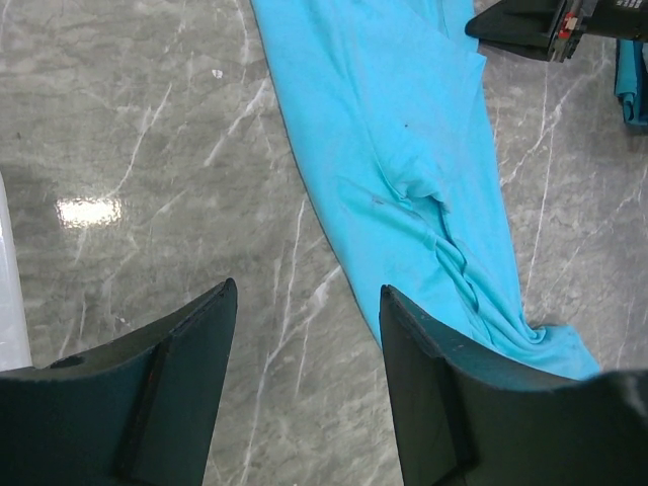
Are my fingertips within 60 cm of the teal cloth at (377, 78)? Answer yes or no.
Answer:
Yes
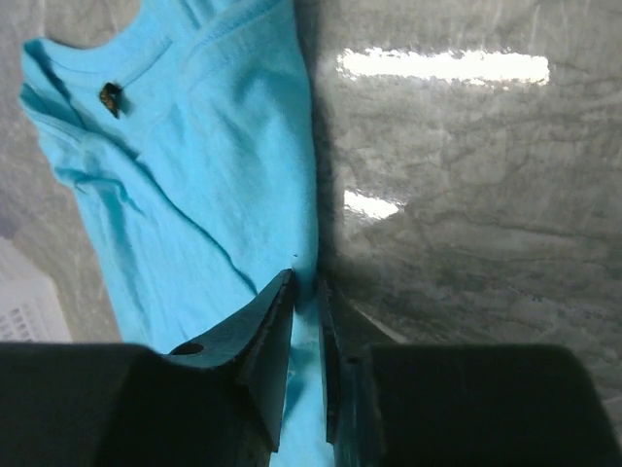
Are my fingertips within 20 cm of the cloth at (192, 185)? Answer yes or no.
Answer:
Yes
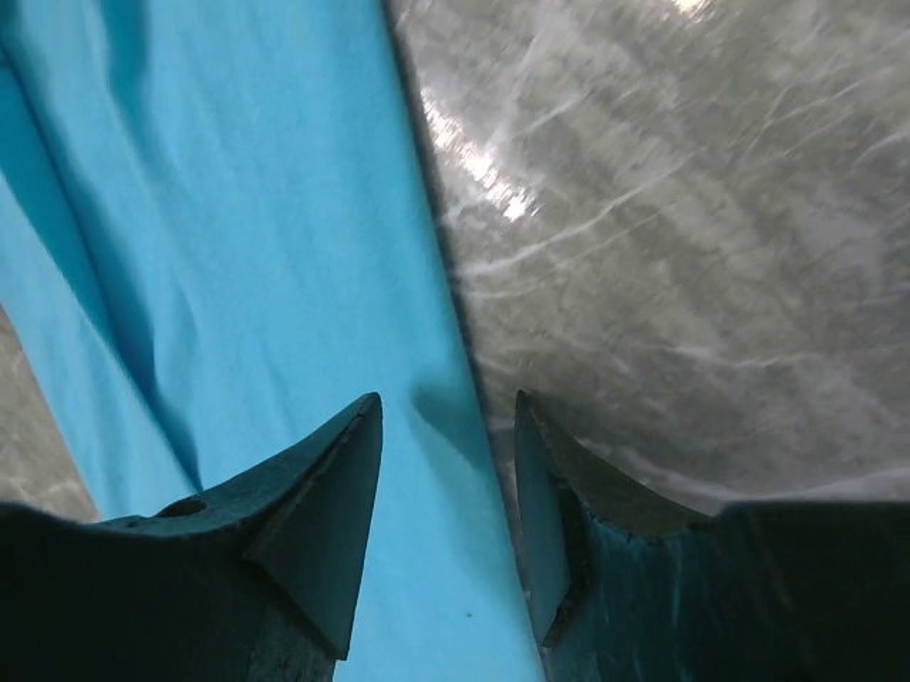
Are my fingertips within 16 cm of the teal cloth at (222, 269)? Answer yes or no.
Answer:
Yes
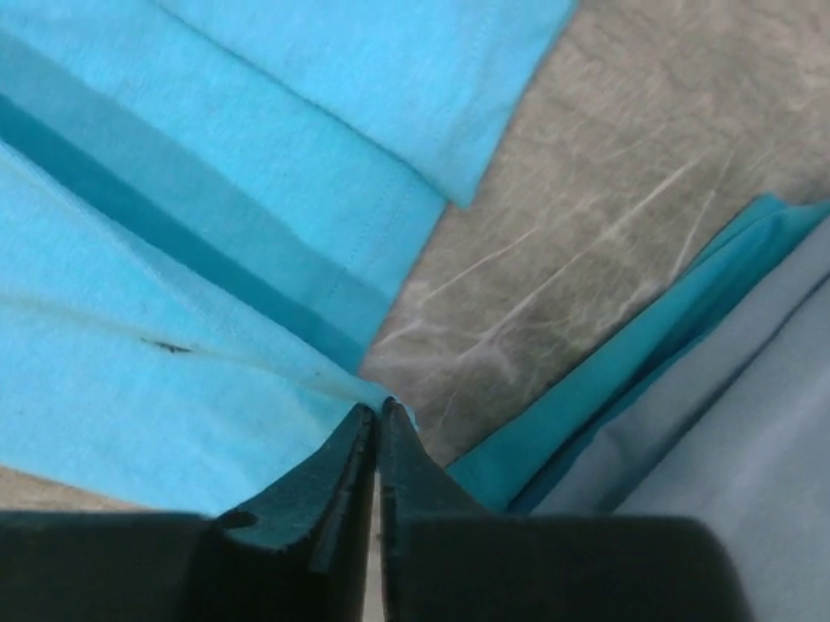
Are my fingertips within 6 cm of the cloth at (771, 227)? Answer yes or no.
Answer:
No
